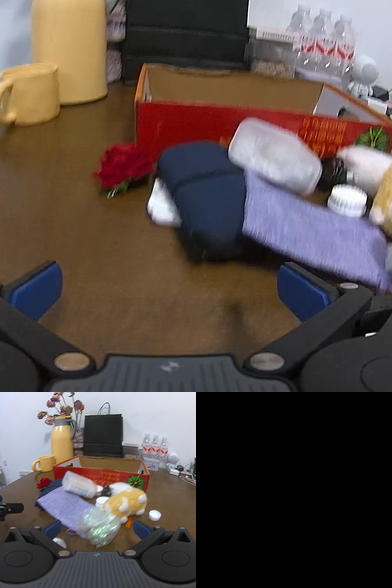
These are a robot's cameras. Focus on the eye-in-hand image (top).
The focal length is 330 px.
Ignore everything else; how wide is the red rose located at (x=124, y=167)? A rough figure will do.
Probably around 0.05 m.
